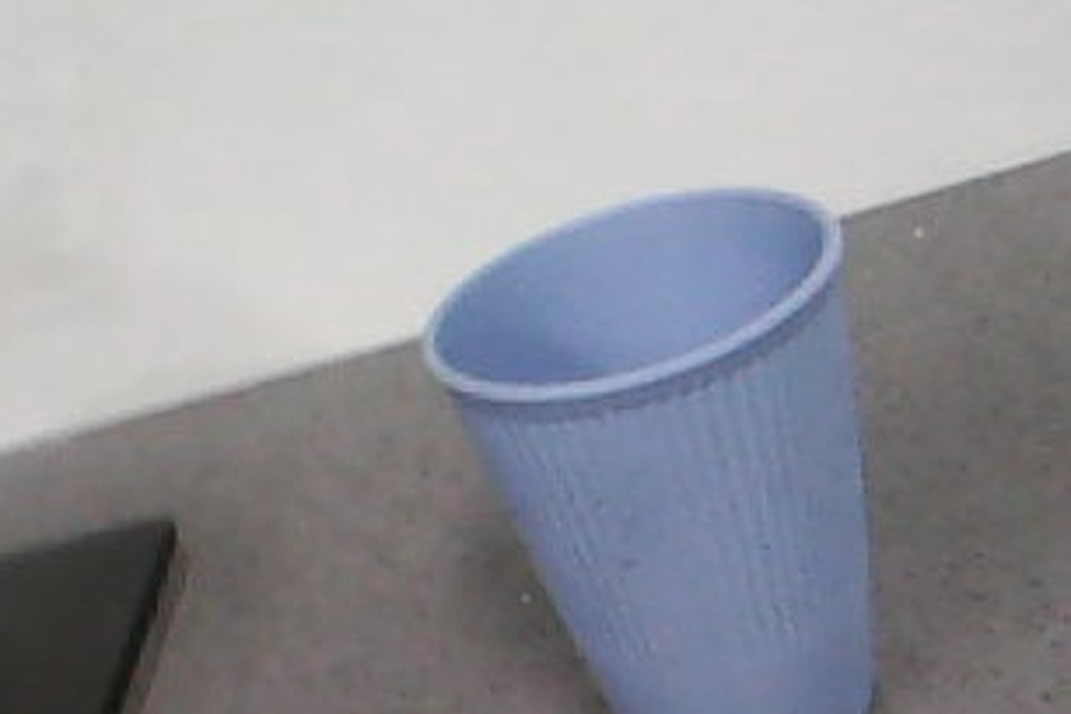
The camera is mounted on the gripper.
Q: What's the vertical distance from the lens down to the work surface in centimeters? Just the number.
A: 24
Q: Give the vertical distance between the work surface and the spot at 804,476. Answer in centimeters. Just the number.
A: 7
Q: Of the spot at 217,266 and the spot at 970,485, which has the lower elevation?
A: spot at 970,485
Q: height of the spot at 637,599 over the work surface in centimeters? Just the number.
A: 6
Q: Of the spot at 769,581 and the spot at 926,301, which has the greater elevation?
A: spot at 769,581
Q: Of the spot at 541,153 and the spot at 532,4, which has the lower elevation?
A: spot at 541,153
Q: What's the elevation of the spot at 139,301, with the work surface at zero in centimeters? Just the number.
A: 4
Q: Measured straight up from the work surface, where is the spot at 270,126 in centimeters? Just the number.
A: 9
